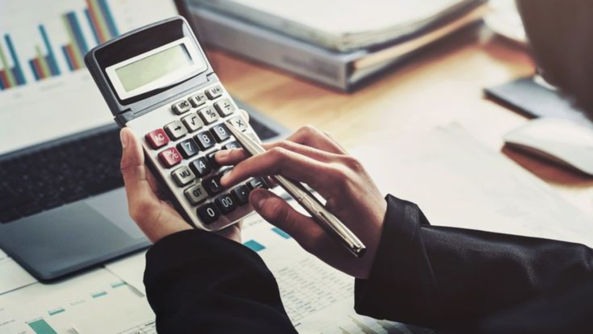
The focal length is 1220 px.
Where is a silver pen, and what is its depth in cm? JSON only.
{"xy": [306, 200], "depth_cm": 87.7}
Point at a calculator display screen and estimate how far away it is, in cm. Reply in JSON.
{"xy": [157, 69], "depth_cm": 96.0}
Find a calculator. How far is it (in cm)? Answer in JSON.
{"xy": [175, 116], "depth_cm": 94.6}
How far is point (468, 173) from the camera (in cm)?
109.1
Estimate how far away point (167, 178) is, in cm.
90.5
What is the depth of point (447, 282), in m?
0.884
